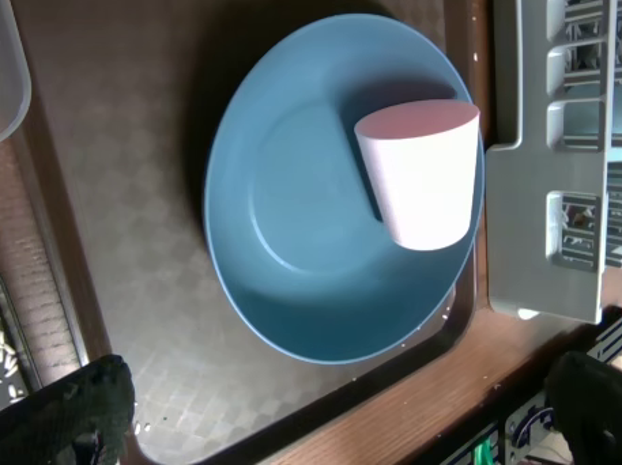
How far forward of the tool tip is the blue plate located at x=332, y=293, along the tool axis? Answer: approximately 7.3 in
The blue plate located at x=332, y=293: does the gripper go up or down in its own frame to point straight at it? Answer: down
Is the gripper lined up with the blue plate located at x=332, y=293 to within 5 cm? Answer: no
